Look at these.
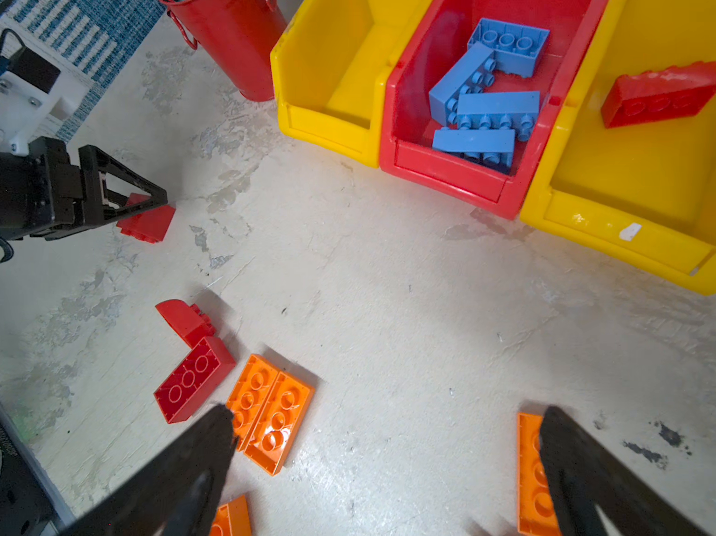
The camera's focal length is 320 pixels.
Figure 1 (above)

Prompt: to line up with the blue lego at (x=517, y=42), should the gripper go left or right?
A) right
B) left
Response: A) right

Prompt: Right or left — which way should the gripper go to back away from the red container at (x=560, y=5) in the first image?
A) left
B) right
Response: A) left

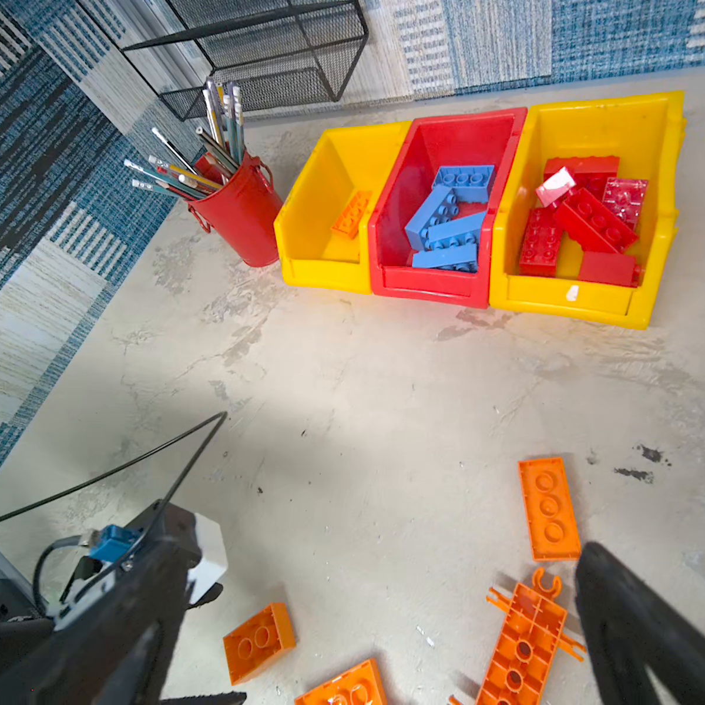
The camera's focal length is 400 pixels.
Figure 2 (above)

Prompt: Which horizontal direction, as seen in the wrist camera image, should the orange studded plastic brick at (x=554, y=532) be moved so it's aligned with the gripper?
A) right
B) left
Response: B) left

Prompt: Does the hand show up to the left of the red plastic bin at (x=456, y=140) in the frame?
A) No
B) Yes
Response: B) Yes

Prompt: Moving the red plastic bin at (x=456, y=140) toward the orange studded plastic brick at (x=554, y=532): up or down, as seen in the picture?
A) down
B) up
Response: A) down

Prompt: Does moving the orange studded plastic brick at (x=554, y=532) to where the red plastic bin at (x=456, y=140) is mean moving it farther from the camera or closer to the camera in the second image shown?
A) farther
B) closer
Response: A) farther

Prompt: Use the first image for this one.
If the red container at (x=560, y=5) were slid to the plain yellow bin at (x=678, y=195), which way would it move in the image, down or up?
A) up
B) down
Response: B) down

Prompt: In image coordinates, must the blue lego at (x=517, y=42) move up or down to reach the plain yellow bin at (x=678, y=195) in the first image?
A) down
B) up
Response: A) down

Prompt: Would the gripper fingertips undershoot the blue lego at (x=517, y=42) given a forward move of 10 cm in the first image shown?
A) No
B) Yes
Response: B) Yes

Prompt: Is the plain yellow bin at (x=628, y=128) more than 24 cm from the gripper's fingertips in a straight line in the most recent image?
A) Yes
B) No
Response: A) Yes

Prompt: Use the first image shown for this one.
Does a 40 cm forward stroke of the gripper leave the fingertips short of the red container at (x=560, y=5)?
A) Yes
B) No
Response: B) No

